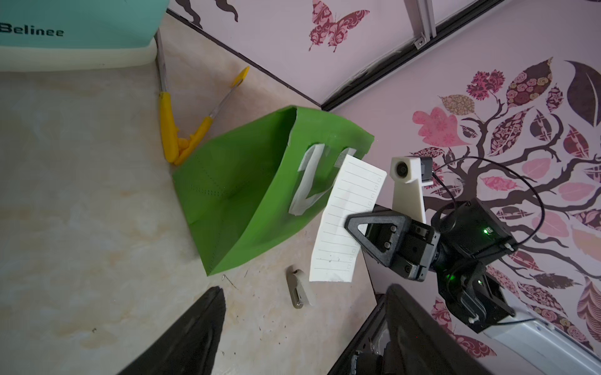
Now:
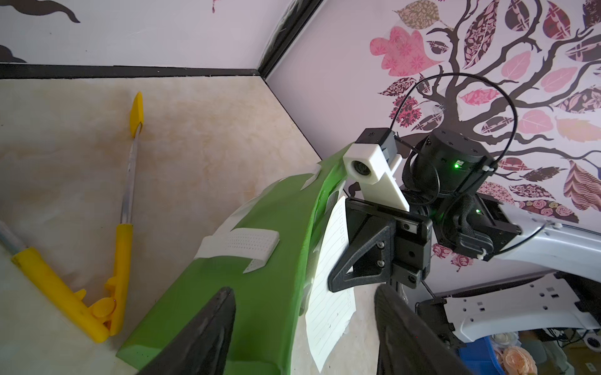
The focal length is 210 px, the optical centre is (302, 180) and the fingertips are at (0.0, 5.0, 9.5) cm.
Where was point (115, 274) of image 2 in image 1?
[194, 134]
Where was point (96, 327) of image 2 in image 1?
[175, 149]
